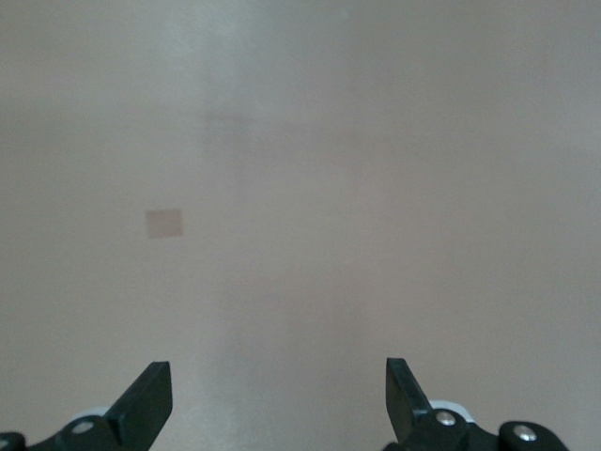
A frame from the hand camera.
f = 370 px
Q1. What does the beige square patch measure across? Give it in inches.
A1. 1

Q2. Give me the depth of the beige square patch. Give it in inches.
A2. 12

